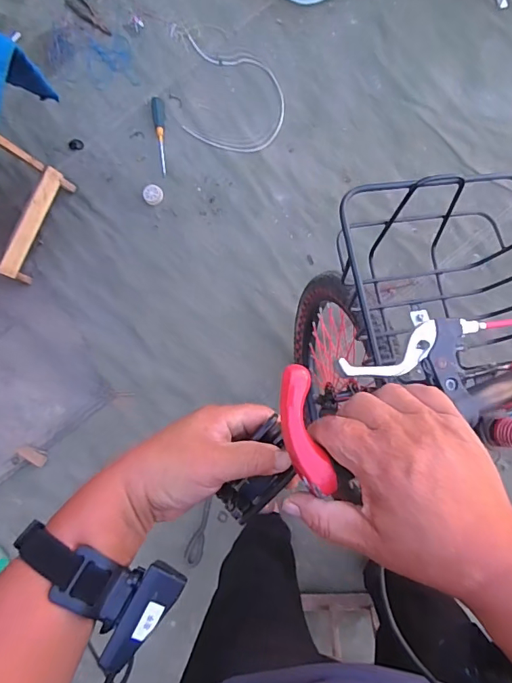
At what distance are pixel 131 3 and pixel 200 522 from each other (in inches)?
53.80

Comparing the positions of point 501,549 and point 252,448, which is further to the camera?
point 252,448

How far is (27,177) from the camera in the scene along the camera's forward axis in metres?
1.290

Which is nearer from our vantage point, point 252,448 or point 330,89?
point 252,448

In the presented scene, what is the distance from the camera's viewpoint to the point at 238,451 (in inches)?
13.07

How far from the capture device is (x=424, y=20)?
1181 millimetres

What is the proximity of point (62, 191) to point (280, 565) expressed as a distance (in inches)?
41.20

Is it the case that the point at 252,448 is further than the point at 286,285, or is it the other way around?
the point at 286,285

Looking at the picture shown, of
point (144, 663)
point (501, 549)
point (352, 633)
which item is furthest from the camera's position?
point (144, 663)

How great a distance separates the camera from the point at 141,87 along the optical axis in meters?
1.250

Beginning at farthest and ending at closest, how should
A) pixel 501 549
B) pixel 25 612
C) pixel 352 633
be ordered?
pixel 352 633 > pixel 25 612 > pixel 501 549

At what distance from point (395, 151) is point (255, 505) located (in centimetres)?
109.9

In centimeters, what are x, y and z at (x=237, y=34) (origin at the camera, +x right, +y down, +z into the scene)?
(-4.7, -80.2, 122.4)

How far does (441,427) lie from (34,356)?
47.41 inches

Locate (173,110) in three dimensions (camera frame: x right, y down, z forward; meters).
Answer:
(-0.215, -0.607, 1.236)

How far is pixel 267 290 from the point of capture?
119.7 cm

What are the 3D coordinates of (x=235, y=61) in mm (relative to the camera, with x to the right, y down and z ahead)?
(-53, -736, 1232)

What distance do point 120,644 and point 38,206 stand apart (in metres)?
1.113

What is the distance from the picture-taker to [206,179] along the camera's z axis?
123.1cm

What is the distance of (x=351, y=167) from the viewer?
3.947ft

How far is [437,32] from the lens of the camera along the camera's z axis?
1177mm

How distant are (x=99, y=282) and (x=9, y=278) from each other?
223mm

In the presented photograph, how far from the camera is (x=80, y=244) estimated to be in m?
1.245
